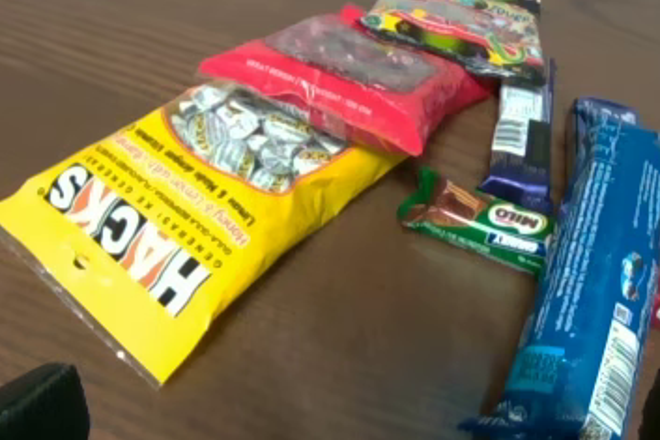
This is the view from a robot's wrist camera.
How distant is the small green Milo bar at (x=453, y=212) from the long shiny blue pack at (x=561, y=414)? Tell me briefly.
About 10.9 cm.

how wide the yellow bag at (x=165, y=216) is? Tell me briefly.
Roughly 12.2 cm.

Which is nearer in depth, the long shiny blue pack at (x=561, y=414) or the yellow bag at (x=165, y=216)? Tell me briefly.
That would be the long shiny blue pack.

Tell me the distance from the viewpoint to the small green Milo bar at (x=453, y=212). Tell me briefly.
It's about 28.6 cm away.

